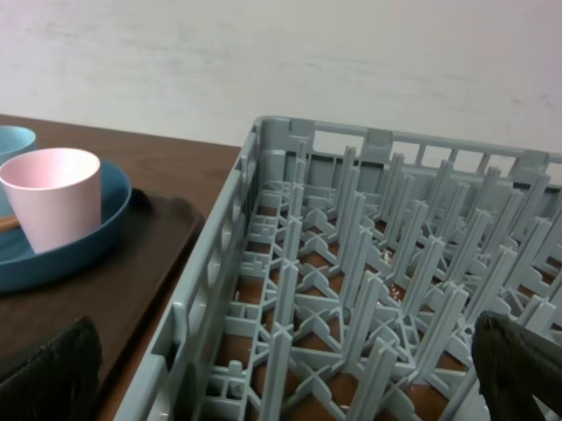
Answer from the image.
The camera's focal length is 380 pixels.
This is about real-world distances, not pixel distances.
Operator: Give me the direct distance from the point at 343,187 to the point at 233,269.
Robot: Approximately 0.182 m
Operator: Depth reading at the point at 219,218?
Robot: Approximately 0.259 m
Operator: The point at 512,161 closer than the point at 95,121? Yes or no?
Robot: Yes
Operator: At what distance from the camera does the point at 425,281 appear?
Robot: Approximately 0.295 m
Operator: So how far is the point at 95,121 from the point at 425,281?
Robot: Approximately 0.564 m
Operator: For this image, determine the depth of the point at 233,269.
Robot: Approximately 0.320 m
Operator: Give me the range from the camera to the point at 467,159.
Robot: Approximately 0.481 m
